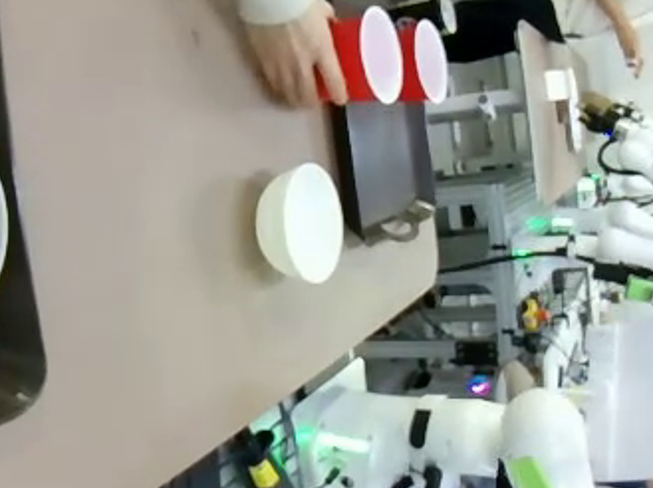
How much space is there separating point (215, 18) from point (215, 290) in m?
0.255

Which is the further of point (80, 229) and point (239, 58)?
point (239, 58)

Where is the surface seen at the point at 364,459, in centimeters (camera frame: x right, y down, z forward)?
(5.9, 31.4, 102.3)

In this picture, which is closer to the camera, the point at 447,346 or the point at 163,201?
the point at 163,201

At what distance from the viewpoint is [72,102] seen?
48.6 cm

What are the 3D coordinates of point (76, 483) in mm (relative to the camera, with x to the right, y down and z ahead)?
(-177, 175, 479)

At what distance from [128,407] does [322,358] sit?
0.327 m

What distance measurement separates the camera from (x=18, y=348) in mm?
411

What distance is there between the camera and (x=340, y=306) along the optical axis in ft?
2.845

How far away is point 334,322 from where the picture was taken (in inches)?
33.54

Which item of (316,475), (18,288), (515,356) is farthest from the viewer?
(515,356)

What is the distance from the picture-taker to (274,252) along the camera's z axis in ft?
2.266

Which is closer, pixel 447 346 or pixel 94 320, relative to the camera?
pixel 94 320

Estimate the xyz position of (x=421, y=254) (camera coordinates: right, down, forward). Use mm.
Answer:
(157, 18, 1174)

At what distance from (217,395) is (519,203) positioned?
8.484 feet

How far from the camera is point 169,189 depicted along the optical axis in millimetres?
592

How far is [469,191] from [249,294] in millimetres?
2356

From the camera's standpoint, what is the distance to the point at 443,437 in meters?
0.999

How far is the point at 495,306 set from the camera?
2729mm

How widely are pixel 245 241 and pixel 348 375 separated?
1.861ft

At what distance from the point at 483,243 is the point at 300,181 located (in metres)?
2.280

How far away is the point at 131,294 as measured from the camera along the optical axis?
1.774 ft

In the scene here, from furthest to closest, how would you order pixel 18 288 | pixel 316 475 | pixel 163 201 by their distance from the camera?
pixel 316 475
pixel 163 201
pixel 18 288
